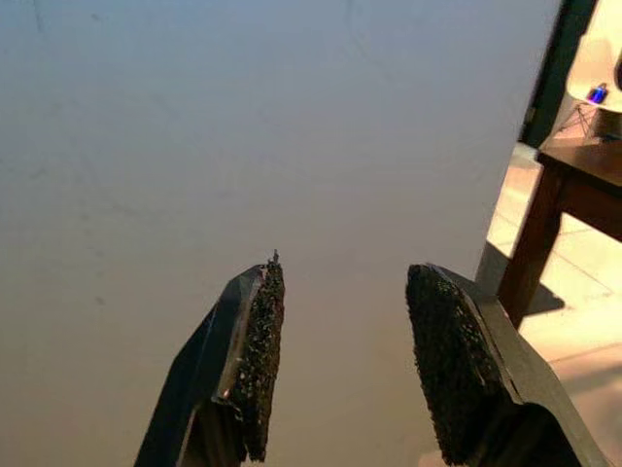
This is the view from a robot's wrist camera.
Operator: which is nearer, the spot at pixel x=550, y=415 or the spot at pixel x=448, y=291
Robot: spot at pixel x=550, y=415
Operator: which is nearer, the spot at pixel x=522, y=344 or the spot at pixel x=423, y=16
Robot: spot at pixel x=522, y=344
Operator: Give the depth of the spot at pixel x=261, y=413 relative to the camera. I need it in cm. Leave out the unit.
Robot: 7.8
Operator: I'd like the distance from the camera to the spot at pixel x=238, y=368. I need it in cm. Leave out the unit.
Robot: 7.2
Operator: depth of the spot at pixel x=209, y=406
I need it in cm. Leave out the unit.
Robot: 6.5
